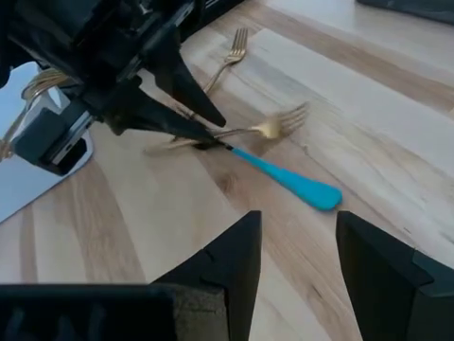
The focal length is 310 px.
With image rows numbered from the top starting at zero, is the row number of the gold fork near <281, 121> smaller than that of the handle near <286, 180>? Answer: yes
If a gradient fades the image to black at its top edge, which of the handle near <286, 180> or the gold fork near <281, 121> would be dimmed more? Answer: the gold fork
